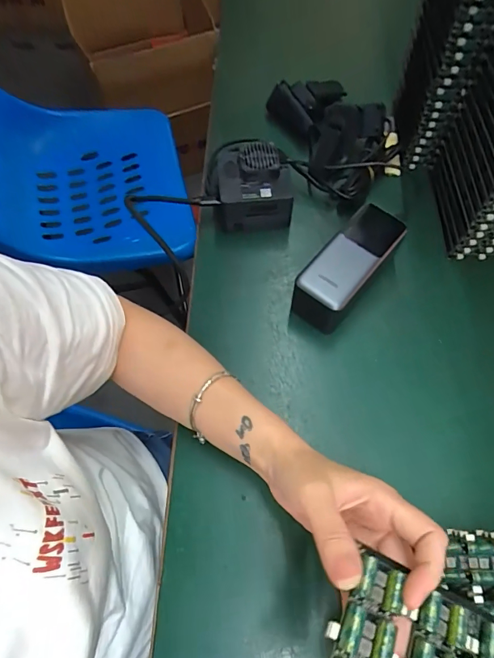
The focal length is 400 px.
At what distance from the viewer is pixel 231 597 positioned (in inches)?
12.13

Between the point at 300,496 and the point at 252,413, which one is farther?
the point at 252,413

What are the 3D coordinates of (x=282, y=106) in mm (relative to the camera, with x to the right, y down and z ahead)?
(46, -268, 522)

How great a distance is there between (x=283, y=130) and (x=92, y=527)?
516 mm

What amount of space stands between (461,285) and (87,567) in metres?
0.44

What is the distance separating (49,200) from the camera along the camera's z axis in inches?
37.91

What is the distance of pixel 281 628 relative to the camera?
0.29 metres

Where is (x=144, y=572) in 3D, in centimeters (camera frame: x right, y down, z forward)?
(-10.3, 24.9, 39.0)

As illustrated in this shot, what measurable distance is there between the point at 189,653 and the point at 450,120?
22.49 inches

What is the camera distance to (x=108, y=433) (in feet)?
1.68

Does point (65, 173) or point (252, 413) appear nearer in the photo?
point (252, 413)

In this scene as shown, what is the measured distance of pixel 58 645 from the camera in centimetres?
22.7

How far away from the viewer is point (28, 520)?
22.3 centimetres

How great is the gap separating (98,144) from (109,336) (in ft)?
2.71

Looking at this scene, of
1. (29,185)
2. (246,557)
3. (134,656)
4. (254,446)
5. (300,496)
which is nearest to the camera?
(300,496)

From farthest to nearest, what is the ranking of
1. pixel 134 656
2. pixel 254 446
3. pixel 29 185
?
pixel 29 185, pixel 134 656, pixel 254 446

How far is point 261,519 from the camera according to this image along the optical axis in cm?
32.7

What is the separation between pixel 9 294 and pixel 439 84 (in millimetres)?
432

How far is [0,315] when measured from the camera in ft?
0.80

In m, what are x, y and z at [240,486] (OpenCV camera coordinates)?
(-0.005, 0.140, 0.339)

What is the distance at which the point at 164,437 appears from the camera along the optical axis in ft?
1.90

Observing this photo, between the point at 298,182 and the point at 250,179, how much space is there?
0.07 m

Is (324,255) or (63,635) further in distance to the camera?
(324,255)
